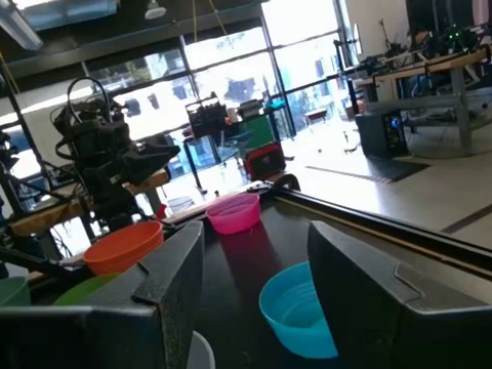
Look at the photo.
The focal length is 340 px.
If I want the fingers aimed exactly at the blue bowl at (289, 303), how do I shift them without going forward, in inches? 2.2 inches to the right and 8.1 inches down.
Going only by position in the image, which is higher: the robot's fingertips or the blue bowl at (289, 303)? The robot's fingertips.
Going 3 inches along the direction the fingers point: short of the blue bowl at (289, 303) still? Yep.
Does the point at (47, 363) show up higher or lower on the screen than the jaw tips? Lower.
